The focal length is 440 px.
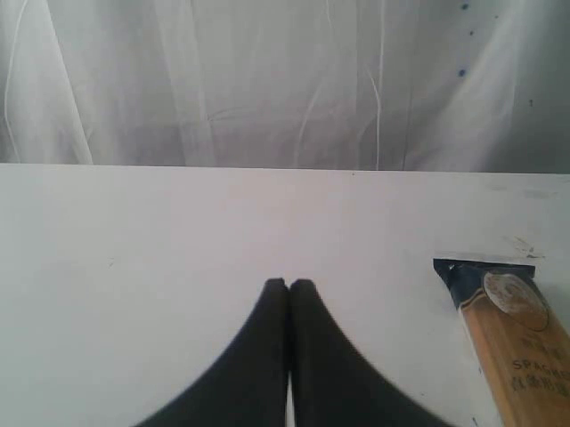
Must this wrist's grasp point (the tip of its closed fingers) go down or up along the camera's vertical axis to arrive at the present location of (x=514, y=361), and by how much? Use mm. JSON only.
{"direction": "down", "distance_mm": 87}

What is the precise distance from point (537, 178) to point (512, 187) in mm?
64

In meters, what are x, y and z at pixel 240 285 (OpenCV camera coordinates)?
(-0.044, 0.094, 0.452)

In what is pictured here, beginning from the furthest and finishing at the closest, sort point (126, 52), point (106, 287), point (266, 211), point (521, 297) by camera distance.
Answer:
point (126, 52) > point (266, 211) > point (106, 287) > point (521, 297)

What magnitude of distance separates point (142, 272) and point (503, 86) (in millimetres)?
619

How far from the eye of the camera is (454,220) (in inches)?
22.62

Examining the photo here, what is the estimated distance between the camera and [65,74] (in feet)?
2.514

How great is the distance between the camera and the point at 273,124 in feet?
2.562

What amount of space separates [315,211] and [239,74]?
11.47 inches

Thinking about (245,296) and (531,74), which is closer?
(245,296)

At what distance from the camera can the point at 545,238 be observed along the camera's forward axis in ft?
1.741

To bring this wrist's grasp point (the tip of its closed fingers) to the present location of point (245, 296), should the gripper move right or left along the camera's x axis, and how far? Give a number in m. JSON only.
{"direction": "left", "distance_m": 0.039}

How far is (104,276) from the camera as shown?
0.471 meters

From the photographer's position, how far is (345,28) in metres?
0.693

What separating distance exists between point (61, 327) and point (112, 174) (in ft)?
1.232

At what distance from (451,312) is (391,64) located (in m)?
0.444

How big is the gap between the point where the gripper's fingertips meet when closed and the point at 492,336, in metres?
0.285

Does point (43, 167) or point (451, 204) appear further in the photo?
point (43, 167)

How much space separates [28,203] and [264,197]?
1.116 ft

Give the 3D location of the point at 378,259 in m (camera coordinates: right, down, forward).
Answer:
(0.107, 0.073, 0.493)

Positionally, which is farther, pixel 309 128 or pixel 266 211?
pixel 309 128

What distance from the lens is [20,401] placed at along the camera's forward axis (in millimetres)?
328

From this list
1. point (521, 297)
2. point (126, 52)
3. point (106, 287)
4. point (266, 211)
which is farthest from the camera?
point (126, 52)

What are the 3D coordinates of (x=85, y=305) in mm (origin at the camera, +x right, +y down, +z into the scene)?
(-191, 108, 427)

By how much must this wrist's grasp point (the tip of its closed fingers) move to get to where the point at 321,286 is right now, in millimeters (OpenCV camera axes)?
(38, 62, 329)

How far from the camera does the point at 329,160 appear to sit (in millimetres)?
808

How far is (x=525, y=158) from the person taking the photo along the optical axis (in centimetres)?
77.0
